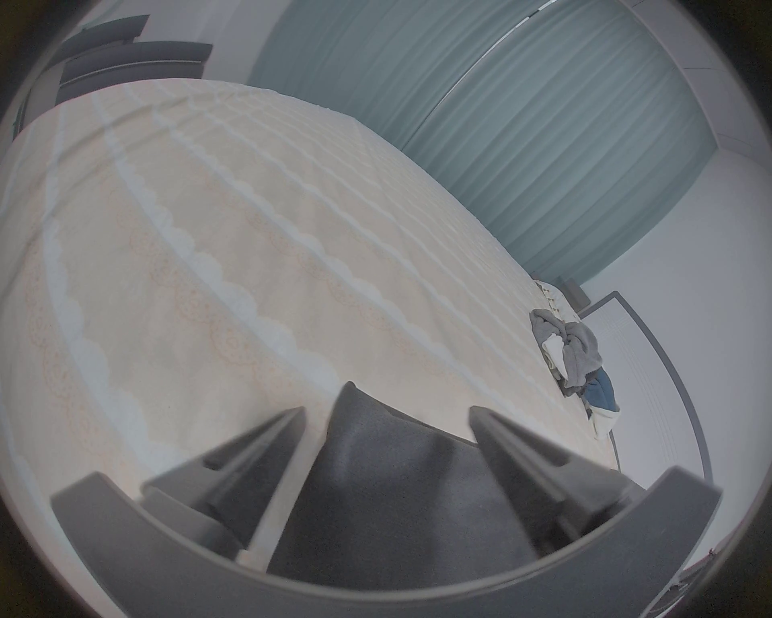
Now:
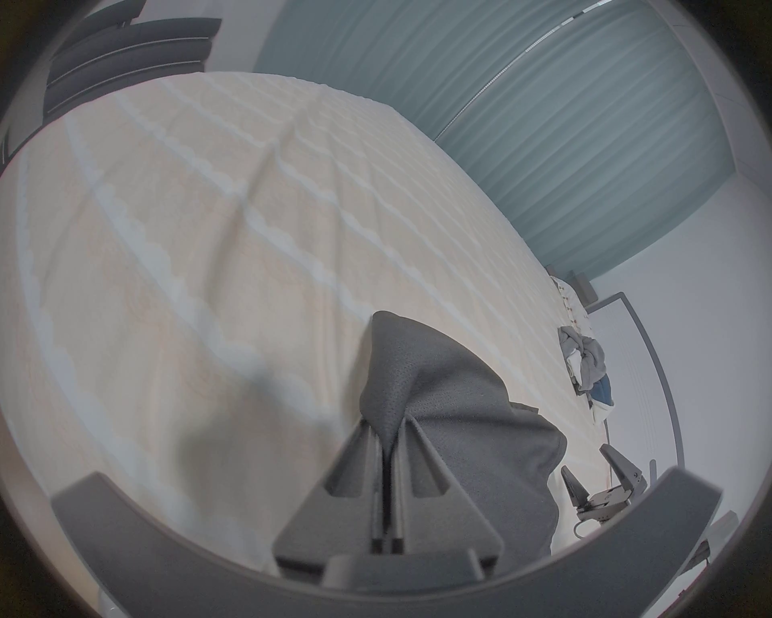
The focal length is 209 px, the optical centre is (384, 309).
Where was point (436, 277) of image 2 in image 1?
[242, 163]
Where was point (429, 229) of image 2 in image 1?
[282, 147]
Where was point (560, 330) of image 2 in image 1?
[532, 313]
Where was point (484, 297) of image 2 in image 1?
[338, 202]
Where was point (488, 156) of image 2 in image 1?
[457, 159]
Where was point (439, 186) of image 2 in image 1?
[351, 146]
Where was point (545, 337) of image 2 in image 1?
[498, 305]
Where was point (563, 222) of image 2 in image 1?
[544, 222]
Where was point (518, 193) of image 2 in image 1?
[492, 195]
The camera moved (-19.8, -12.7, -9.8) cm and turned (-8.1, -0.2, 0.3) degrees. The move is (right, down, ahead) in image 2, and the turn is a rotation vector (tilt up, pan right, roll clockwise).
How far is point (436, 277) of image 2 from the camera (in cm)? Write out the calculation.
Match in image 1: (242, 163)
Lens distortion: too large to triangulate
Depth by eye ≈ 23.1 cm
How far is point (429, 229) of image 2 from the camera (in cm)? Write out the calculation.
Match in image 1: (282, 147)
Lens distortion: too large to triangulate
Depth by eye ≈ 28.2 cm
